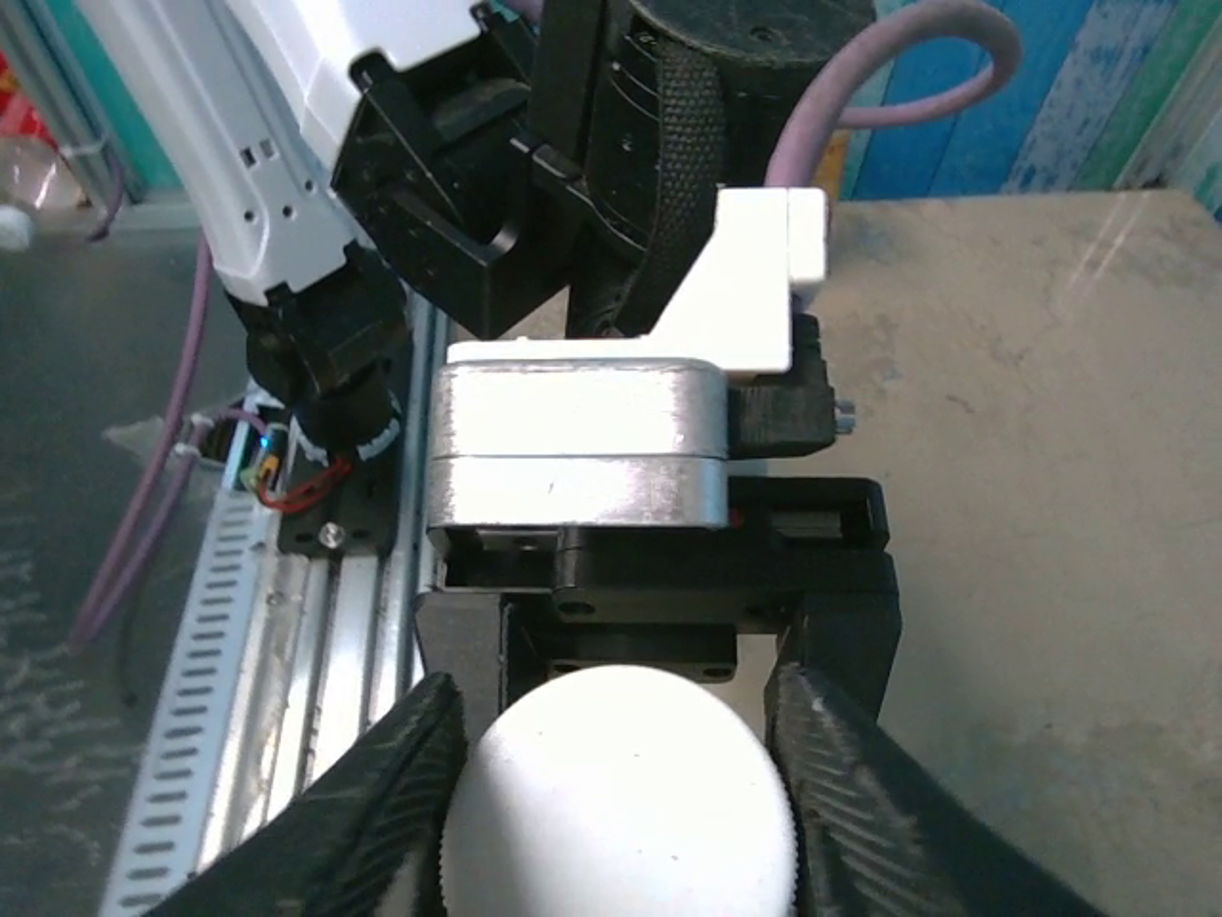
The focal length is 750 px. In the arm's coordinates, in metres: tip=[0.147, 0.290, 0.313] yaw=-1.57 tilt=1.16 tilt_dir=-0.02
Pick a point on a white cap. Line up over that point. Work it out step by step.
White cap: pixel (621, 805)
Where the gripper would land: (622, 709)
Error right in the image ≈ -0.001 m
Error up in the image ≈ -0.013 m
Image right, in the arm's axes = (cos(yaw), sin(yaw)) = (cos(-1.57), sin(-1.57)) = (0.001, -1.000)
Image up, in the arm's axes = (-sin(yaw), cos(yaw)) = (1.000, 0.001)
Move = error right · image right + error up · image up = -0.001 · (0.001, -1.000) + (-0.013) · (1.000, 0.001) = (-0.013, 0.001) m
Goal = tip + move = (0.147, 0.290) + (-0.013, 0.001) = (0.134, 0.291) m
Length of the move = √((-0.013)² + 0.001²) = 0.013 m
Lined up before the move (within 0.02 m)? 0.013 < 0.02, so yes
